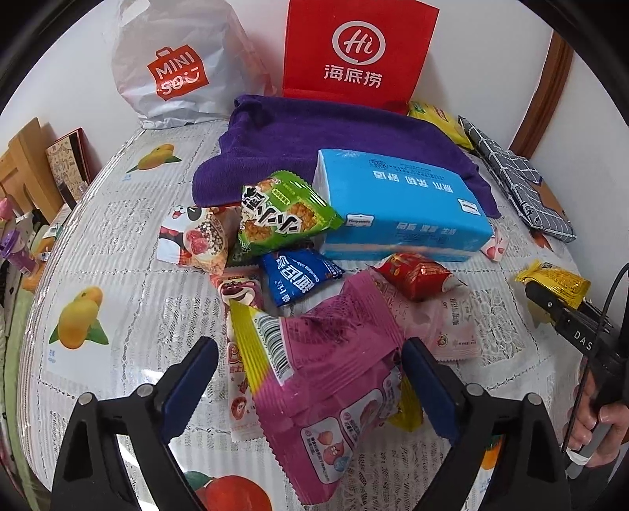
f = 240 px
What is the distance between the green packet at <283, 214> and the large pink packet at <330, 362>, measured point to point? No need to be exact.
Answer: 4 in
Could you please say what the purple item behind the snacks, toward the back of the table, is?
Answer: A folded purple cloth
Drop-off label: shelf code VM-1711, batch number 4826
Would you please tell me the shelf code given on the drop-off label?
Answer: VM-1711
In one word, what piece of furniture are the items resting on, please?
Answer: Table
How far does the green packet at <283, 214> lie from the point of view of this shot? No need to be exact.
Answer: 6 in
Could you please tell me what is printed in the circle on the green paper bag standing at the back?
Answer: The paper bag at the back is actually red, and the circle on it says "Hi".
